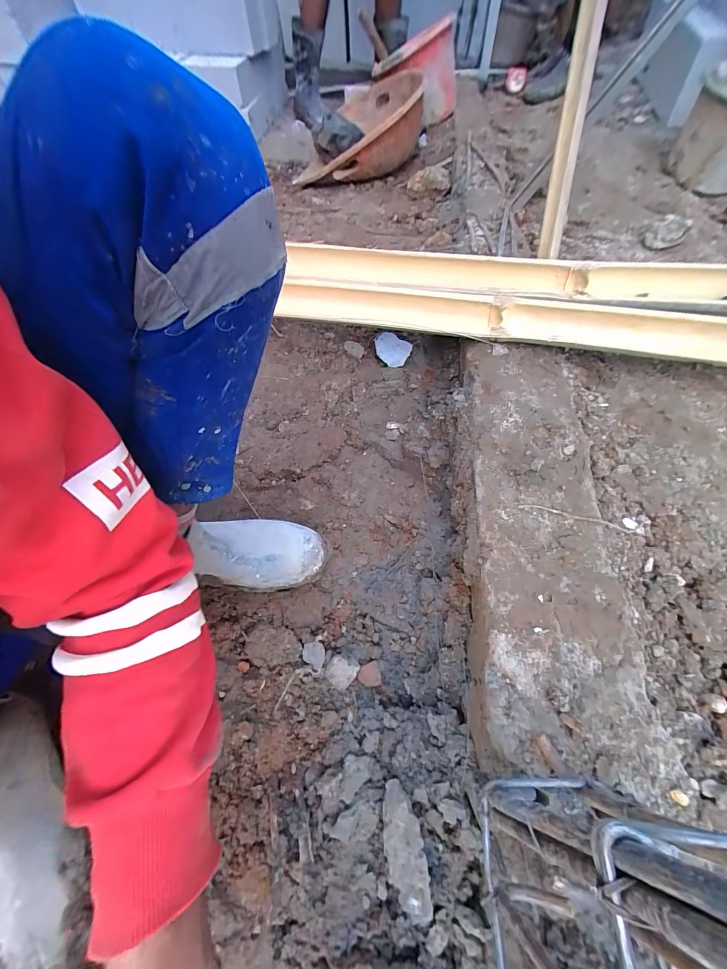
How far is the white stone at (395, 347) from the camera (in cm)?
70.6
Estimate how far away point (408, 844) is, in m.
0.328
